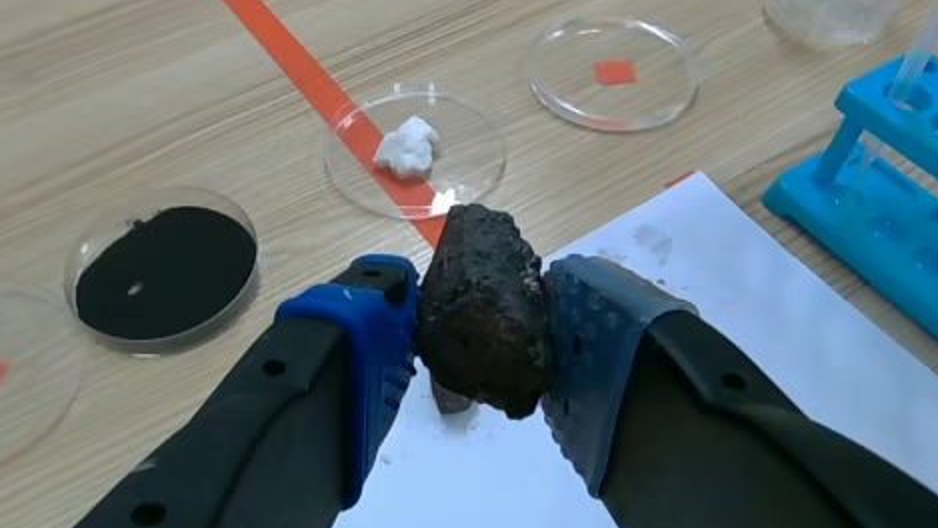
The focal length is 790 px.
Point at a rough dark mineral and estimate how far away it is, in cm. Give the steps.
Position in the image: (485, 309)
Endpoints: (419, 311), (547, 311)
Size in the image = 547 - 419 = 128 px
Real size: about 2.3 cm
Depth = focal length * real size / size in the image = 790 * 2.3 / 128 = 14.2 cm
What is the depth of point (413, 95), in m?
0.432
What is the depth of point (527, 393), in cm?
14.0
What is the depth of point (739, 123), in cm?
41.0
